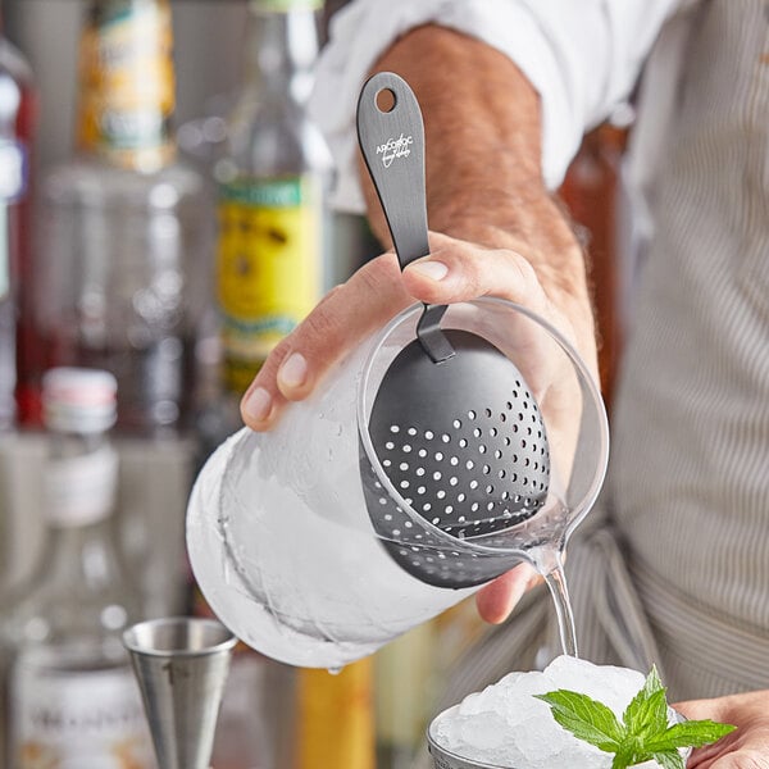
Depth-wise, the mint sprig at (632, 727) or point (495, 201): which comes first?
The mint sprig at (632, 727).
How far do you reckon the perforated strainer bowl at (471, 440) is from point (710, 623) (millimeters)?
Approx. 237 mm.
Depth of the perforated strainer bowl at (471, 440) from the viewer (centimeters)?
Approx. 64.8 cm.
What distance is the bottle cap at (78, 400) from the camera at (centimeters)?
Approx. 103.2 cm.
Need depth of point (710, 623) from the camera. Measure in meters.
Approx. 0.851 m.
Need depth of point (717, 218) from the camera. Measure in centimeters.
Approx. 89.3 cm.
